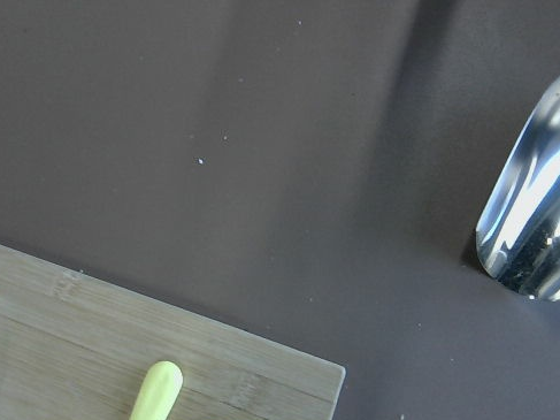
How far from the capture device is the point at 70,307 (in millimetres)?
338

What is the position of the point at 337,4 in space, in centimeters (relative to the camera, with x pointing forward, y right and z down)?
(37.3, 3.9, -14.2)

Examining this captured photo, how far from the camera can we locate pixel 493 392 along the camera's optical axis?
0.307 m

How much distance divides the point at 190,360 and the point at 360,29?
0.804 ft

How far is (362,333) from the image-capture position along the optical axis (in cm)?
32.4

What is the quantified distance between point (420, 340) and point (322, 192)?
0.358 feet

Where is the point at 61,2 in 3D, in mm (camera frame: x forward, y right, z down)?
(405, -166, -157)

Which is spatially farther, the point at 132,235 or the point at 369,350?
the point at 132,235

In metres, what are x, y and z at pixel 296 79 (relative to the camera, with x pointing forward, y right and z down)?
(0.366, 0.011, -0.088)

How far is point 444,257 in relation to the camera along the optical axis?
32.7cm

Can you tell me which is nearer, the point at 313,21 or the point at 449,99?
the point at 449,99

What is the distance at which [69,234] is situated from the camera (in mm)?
365

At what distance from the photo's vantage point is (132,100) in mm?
380

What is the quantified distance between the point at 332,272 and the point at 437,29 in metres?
0.175

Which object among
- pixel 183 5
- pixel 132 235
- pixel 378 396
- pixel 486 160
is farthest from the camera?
pixel 183 5

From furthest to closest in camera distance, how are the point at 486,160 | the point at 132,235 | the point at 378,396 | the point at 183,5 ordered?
1. the point at 183,5
2. the point at 132,235
3. the point at 486,160
4. the point at 378,396

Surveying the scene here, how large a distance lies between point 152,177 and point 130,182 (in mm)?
16

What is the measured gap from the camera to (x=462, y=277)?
323mm

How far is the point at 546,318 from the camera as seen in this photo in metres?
0.312

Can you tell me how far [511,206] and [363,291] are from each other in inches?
3.85

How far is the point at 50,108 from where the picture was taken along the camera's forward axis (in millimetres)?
388

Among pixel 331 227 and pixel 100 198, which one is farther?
pixel 100 198

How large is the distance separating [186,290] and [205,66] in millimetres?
158
